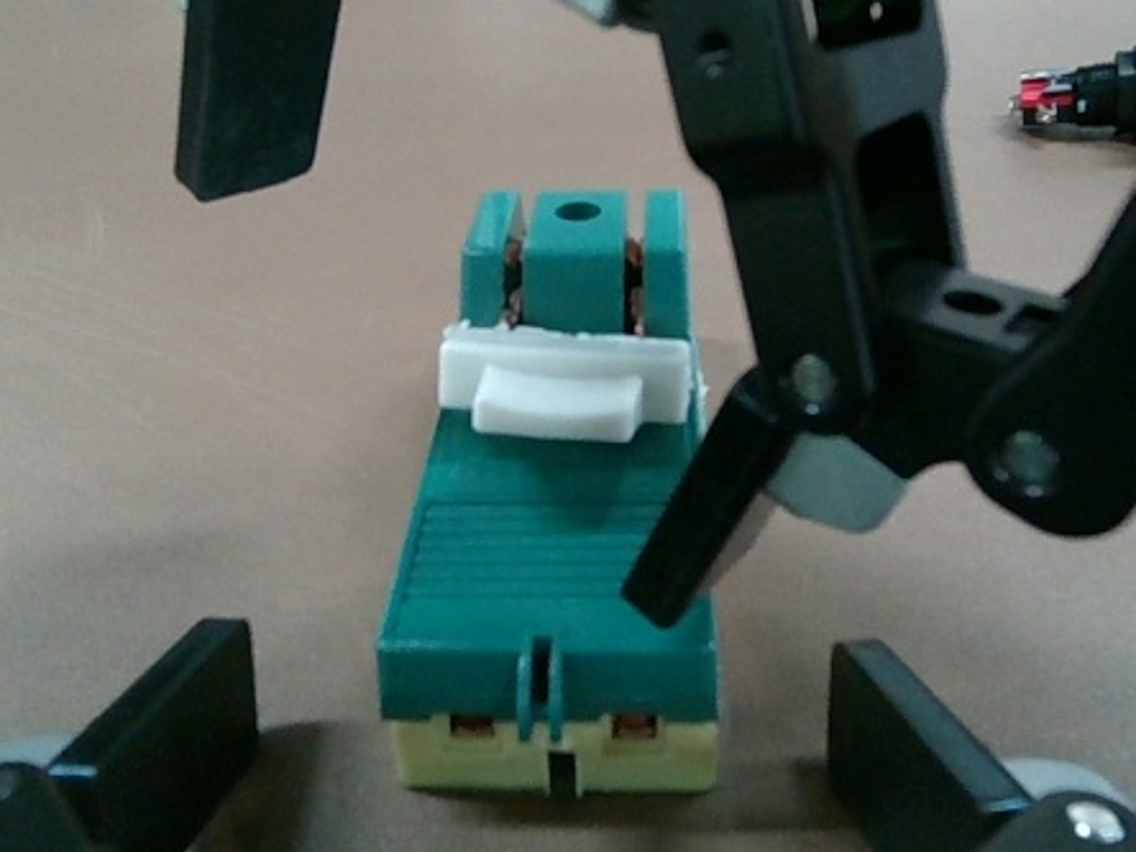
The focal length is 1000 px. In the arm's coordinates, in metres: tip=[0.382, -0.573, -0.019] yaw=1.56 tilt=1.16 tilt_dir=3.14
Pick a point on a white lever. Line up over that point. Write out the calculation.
White lever: pixel (556, 395)
Going straight down, the gripper lands at: (549, 675)
Offset right in the picture ≈ 0.004 m
Offset up in the picture ≈ 0.003 m
Picture right, in the arm's axes = (cos(yaw), sin(yaw)) = (cos(1.56), sin(1.56)) = (0.011, 1.000)
Picture up, in the arm's axes = (-sin(yaw), cos(yaw)) = (-1.000, 0.011)
Move = offset right × picture right + offset up × picture up = 0.004 × (0.011, 1.000) + 0.003 × (-1.000, 0.011) = (-0.003, 0.004) m
Target = tip + move = (0.382, -0.573) + (-0.003, 0.004) = (0.379, -0.569) m
Distance to move = √((-0.003)² + 0.004²) = 0.005 m
Already lined up (within 0.02 m)? 0.005 < 0.02, so yes
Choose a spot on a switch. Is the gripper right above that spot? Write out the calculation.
Switch: pixel (548, 559)
Going straight down, the gripper lands at: (549, 675)
Offset right in the picture ≈ 0.003 m
Offset up in the picture ≈ -0.014 m, after correcting for the viewing angle (in raw pixels, the point is above the landing spot)
Picture right, in the arm's axes = (cos(yaw), sin(yaw)) = (cos(1.56), sin(1.56)) = (0.011, 1.000)
Picture up, in the arm's axes = (-sin(yaw), cos(yaw)) = (-1.000, 0.011)
Move = offset right × picture right + offset up × picture up = 0.003 × (0.011, 1.000) + (-0.014) × (-1.000, 0.011) = (0.014, 0.003) m
Target = tip + move = (0.382, -0.573) + (0.014, 0.003) = (0.396, -0.570) m
Distance to move = √(0.014² + 0.003²) = 0.014 m
Lined up (within 0.02 m)? 0.014 < 0.02, so yes
